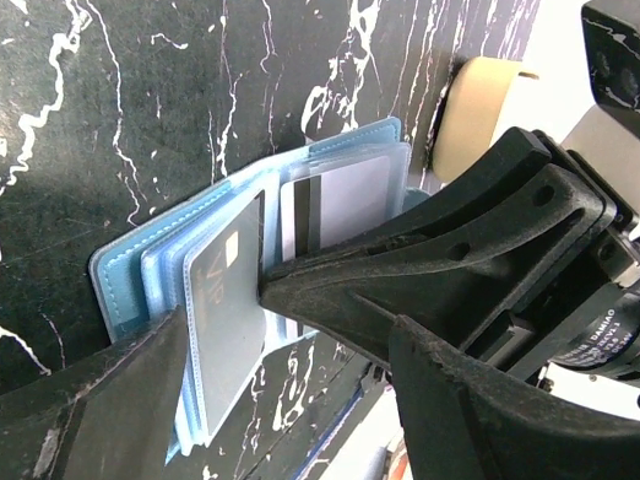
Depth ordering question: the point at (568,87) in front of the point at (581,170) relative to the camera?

no

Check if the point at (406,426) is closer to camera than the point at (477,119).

yes

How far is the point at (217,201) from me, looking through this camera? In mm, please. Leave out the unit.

158

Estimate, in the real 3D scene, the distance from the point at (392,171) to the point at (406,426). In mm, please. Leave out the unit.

126

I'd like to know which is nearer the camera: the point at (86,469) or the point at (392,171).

point at (86,469)

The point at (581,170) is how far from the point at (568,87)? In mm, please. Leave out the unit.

556

